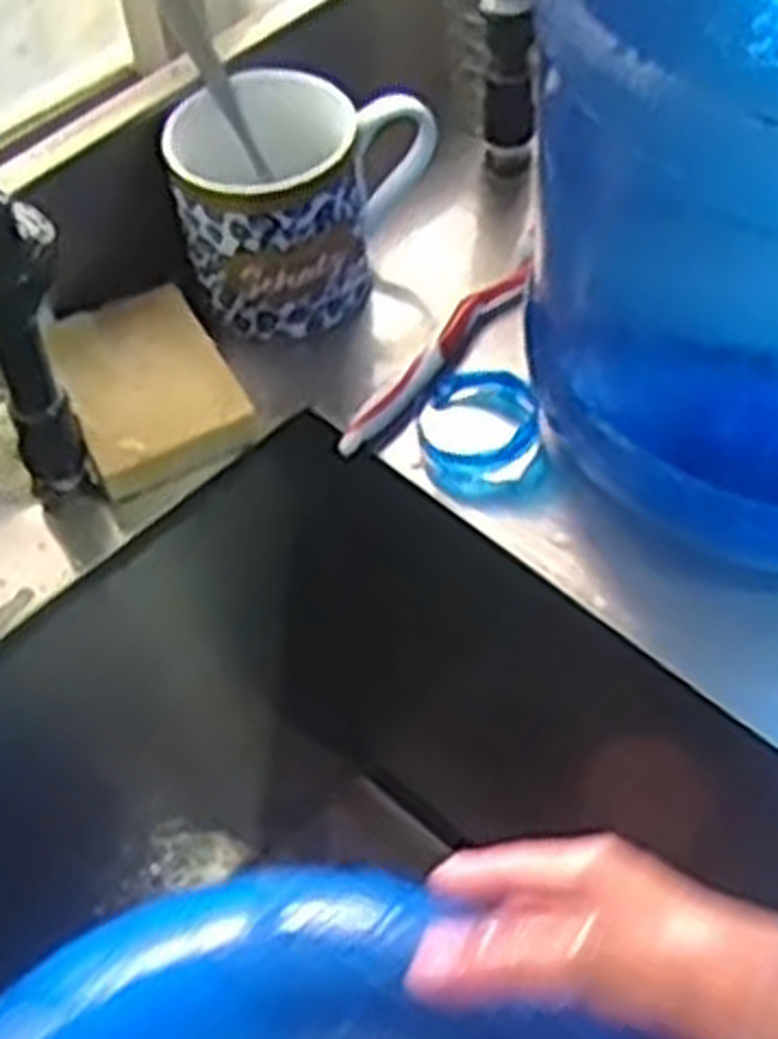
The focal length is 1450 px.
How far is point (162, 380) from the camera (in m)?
0.685
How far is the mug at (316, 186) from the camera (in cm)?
72.2
